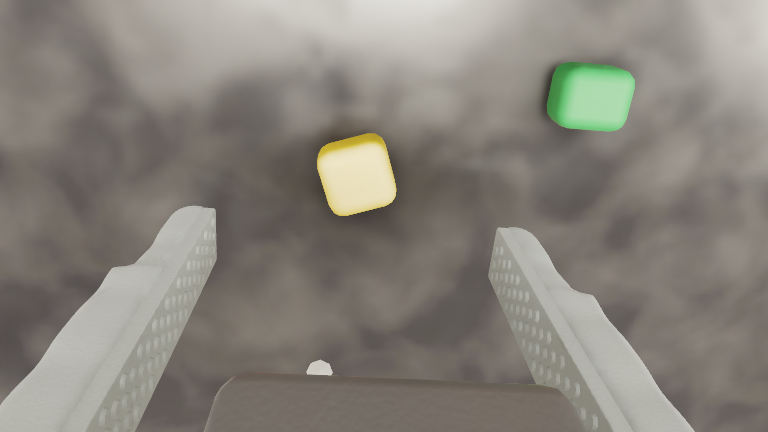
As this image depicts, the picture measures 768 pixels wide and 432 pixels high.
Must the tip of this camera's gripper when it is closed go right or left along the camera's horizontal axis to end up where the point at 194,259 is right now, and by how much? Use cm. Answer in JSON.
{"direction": "left", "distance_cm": 3.8}

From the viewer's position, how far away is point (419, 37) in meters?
0.222

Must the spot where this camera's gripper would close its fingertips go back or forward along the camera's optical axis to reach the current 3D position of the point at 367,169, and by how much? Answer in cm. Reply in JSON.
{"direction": "forward", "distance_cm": 5.1}

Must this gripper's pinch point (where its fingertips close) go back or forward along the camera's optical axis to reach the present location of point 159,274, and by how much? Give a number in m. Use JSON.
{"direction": "back", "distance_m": 0.044}

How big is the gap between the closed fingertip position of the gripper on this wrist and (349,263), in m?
0.092

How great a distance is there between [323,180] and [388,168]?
0.026 m

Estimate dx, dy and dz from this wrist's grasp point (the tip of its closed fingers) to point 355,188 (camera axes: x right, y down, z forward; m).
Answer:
(-0.003, -0.019, 0.053)

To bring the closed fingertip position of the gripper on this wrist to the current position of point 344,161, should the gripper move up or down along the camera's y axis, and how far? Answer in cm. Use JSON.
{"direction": "up", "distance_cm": 2.9}

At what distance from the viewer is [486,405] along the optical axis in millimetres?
47

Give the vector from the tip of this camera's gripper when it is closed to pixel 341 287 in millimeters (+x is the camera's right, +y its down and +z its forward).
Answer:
(-12, 25, 96)

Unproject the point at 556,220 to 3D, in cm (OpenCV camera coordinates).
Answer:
(7.7, 0.2, 25.6)

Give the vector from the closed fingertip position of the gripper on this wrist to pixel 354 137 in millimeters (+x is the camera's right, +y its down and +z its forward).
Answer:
(-4, -40, 61)

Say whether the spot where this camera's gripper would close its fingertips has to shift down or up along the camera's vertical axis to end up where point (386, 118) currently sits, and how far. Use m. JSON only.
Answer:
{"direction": "up", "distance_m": 0.048}

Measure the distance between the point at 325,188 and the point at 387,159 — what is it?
0.088ft

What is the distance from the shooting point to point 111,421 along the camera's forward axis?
9.3cm

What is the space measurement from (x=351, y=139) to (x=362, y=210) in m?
0.029

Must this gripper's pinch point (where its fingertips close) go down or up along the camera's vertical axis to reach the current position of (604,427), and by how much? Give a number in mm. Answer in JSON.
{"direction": "down", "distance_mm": 28}

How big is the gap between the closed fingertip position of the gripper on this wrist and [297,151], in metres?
0.082

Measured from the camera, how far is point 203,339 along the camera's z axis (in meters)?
0.271

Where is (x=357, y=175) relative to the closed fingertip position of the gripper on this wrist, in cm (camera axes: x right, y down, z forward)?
(-0.2, -2.4, 5.1)
